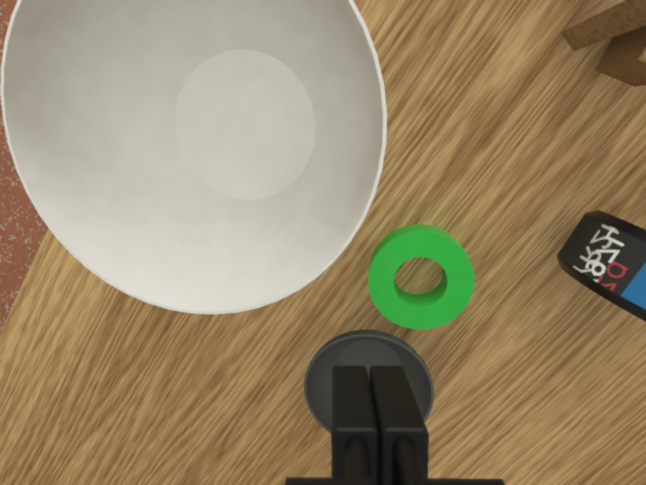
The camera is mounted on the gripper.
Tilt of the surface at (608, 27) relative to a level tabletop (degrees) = 90
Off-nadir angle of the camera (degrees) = 18
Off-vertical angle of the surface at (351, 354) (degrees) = 90
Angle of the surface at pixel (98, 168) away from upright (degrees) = 21
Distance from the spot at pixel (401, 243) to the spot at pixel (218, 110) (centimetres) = 13.6
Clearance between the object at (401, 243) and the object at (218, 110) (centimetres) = 4.0
